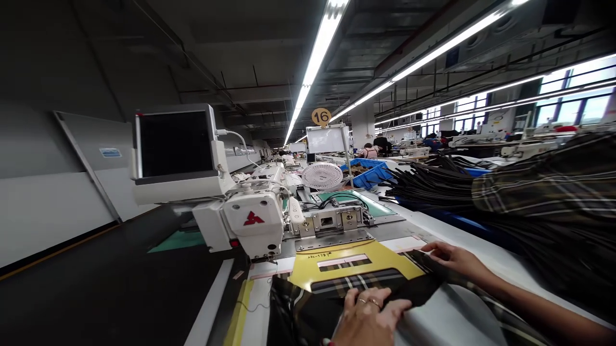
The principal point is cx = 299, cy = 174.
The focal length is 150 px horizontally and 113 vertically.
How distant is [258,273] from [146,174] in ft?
1.219

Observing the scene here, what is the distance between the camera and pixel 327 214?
46.5 cm

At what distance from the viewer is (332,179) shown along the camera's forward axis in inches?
25.33

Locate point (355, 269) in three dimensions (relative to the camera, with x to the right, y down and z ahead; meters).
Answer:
(0.127, 0.285, 0.345)

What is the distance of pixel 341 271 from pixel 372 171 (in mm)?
1216

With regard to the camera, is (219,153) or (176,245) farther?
(176,245)

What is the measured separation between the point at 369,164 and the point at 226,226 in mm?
1597

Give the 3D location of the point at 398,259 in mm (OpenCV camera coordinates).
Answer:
(235, 269, 359)

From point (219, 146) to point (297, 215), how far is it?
0.254m

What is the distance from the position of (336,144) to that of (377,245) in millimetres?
832

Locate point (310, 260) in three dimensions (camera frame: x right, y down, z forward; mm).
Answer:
(29, 285, 380)

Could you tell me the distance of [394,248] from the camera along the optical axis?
396 millimetres

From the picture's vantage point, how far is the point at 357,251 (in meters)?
0.399

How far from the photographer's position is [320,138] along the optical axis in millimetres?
1012

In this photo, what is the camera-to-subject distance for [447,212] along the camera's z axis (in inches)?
22.67

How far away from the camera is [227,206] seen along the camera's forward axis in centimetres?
28.3

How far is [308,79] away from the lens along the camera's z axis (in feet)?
6.595

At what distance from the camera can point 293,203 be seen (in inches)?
15.00

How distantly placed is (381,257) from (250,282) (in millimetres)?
315
